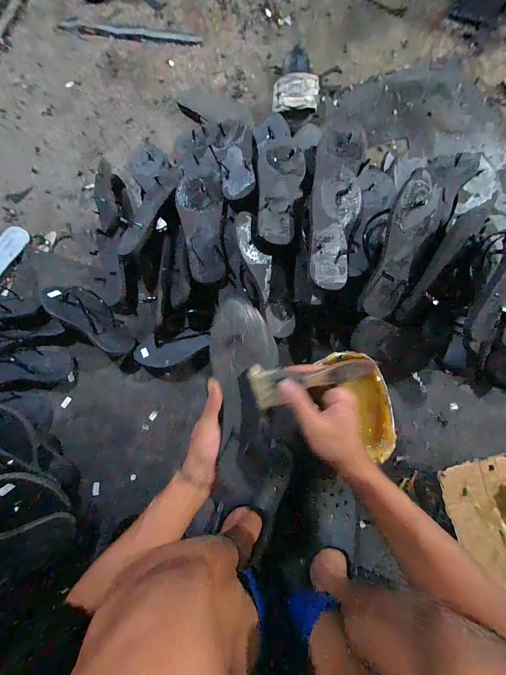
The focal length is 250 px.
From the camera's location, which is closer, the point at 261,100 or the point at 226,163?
the point at 226,163

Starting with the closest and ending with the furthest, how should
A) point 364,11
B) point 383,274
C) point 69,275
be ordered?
point 383,274 < point 69,275 < point 364,11

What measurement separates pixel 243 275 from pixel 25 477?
52.9 centimetres

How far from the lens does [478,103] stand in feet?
2.256

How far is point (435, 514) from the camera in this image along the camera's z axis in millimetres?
483

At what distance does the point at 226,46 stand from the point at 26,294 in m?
0.909

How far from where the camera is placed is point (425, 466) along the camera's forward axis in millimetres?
498

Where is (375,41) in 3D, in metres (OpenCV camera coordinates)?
(0.348, -0.843, 0.725)

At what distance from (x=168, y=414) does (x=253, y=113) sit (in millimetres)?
792

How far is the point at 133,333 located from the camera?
1.886 feet

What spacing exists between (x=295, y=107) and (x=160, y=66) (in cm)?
47.0

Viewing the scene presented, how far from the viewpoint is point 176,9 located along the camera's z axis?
799mm

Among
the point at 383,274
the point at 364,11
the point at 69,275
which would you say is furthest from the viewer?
the point at 364,11

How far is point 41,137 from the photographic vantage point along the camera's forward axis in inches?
28.72

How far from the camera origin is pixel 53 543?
0.444m

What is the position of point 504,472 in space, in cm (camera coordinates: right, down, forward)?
(48.5, 26.1, 49.1)

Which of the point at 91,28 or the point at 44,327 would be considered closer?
the point at 44,327

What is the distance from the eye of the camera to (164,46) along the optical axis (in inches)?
30.58

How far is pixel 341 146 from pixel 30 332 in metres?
0.776

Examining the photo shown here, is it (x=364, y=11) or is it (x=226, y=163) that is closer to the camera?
(x=226, y=163)

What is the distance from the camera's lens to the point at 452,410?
20.72 inches

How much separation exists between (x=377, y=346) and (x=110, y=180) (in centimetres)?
77.4

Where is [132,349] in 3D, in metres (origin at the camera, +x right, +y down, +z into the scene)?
(-0.271, 0.027, 0.573)
